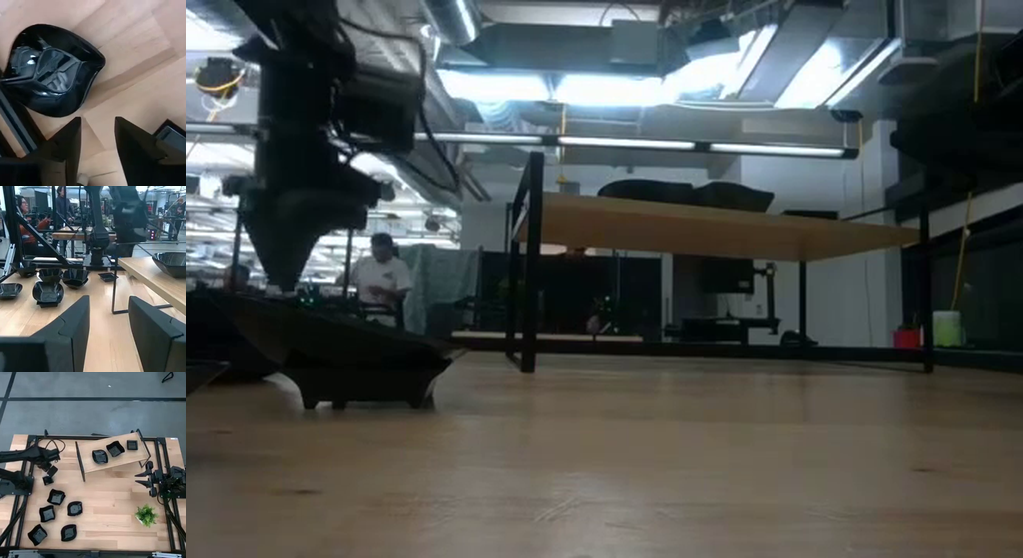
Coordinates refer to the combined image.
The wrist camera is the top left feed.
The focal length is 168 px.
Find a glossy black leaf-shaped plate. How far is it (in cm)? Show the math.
Location: (53, 70)
Opposite edges: (12, 48), (88, 91)
Span in pixels = √((88 - 12)² + (91 - 48)²) = 87 px
True span ≈ 8.4 cm
Depth = focal length × true span / span in pixels = 168 × 8.4 / 87 = 16.2 cm
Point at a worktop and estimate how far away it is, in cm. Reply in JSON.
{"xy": [178, 62], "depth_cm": 14.8}
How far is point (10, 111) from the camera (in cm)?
19.3
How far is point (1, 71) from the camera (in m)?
0.202
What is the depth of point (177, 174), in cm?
4.9
